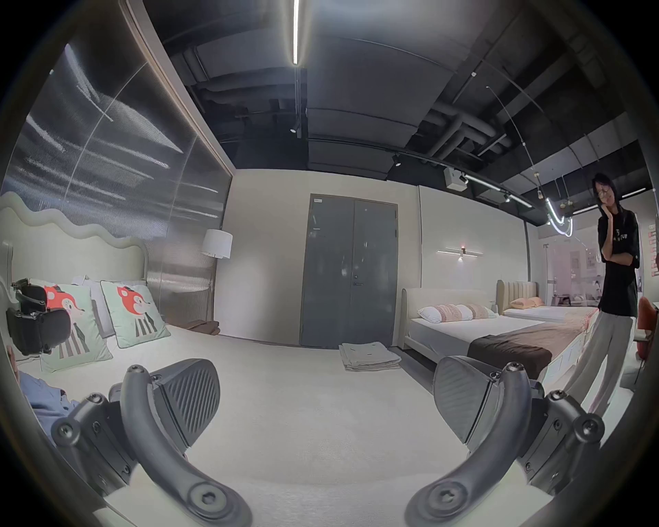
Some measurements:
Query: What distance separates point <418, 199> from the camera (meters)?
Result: about 3.13 m
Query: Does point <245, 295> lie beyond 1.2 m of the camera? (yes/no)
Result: yes
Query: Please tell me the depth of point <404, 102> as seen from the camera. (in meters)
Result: about 1.47 m
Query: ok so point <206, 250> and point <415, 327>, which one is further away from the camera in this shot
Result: point <415, 327>
